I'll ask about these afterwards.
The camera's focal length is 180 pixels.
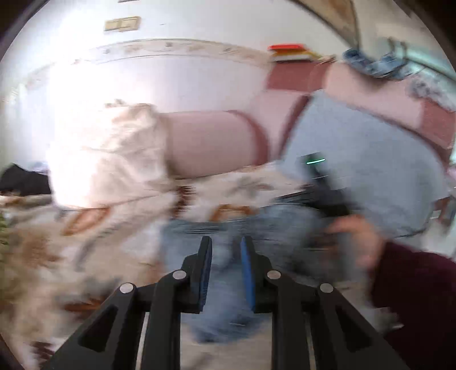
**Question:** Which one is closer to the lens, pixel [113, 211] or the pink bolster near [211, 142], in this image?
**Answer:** pixel [113, 211]

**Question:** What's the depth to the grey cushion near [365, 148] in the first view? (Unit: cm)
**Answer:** around 41.1 cm

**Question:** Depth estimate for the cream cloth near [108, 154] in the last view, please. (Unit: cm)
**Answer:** around 36.8 cm

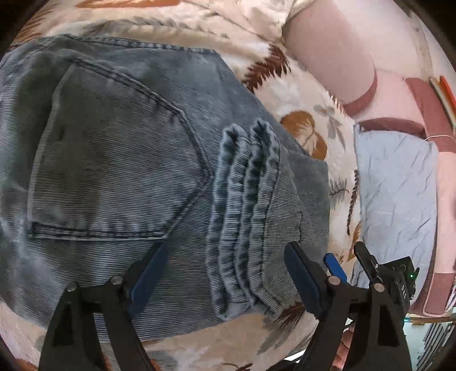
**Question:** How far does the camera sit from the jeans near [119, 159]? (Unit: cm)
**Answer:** around 8.8 cm

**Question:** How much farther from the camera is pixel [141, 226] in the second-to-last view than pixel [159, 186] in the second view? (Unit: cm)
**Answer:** 23.1 cm

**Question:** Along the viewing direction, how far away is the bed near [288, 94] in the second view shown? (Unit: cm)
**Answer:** around 22.3 cm

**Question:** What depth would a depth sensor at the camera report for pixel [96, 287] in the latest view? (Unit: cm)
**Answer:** around 5.8 cm

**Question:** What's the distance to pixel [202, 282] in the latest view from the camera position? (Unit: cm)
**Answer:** around 11.5 cm

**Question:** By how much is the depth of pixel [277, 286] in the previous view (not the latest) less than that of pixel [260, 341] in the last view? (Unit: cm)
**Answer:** 9.6 cm

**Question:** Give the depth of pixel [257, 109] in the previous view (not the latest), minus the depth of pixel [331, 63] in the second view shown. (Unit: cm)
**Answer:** 53.4 cm

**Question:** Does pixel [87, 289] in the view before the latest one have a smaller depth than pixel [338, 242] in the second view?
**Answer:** yes

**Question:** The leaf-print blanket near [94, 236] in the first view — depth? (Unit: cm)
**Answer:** around 29.6 cm

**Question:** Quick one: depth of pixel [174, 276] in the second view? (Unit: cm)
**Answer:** around 10.5 cm

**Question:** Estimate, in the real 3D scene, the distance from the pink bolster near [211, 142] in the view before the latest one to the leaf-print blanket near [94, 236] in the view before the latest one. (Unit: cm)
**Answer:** around 46.1 cm

